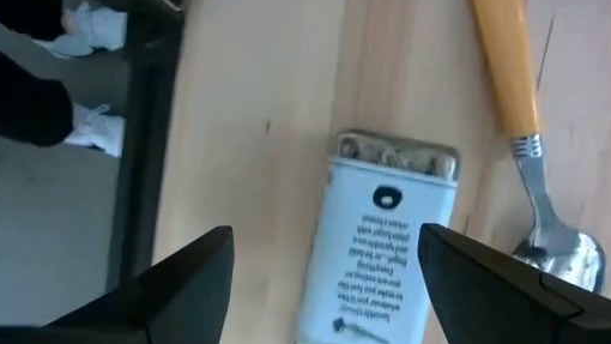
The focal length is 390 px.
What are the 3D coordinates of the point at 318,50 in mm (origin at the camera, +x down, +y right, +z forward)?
(-51, 5, 167)

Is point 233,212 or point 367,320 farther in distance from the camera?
point 233,212

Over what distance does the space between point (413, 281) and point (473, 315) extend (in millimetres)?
42

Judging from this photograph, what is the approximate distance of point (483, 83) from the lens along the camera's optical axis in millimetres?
165

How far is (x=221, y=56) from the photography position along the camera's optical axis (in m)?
0.168

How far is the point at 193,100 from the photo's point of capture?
0.556ft

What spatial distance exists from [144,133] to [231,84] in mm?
44

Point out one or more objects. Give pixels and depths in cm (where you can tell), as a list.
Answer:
- wooden-handled spoon (506, 62): 15.8 cm
- glass spice jar (377, 277)

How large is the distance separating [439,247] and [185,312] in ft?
0.218

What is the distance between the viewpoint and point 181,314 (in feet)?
0.224

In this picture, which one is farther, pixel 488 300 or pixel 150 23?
pixel 150 23

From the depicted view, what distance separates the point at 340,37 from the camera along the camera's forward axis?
0.544ft

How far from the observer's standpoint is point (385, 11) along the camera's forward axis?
0.165 metres

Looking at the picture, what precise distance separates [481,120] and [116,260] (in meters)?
0.173

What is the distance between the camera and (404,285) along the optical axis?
0.419 feet

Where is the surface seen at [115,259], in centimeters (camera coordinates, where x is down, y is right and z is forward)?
(4.0, -8.7, 17.6)

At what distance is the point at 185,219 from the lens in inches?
6.78
